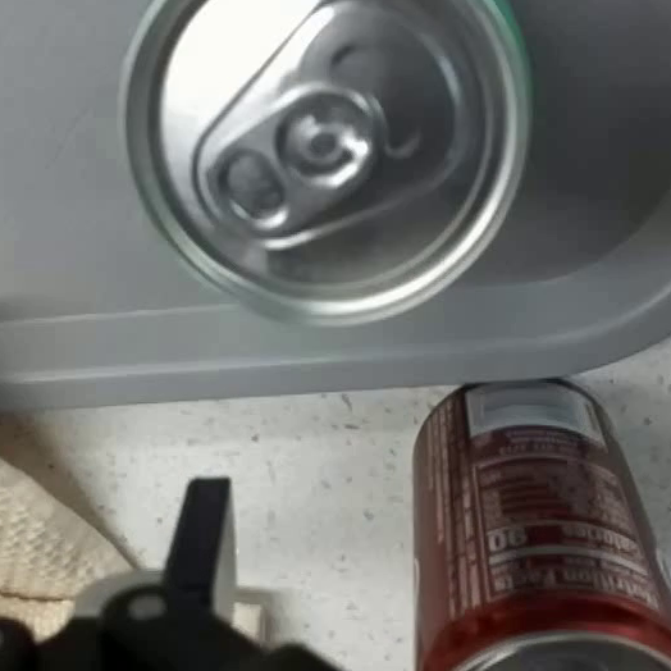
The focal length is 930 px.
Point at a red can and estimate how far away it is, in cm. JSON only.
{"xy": [537, 544], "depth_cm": 18.8}
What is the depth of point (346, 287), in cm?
16.4
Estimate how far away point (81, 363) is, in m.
0.251
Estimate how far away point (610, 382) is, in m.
0.256
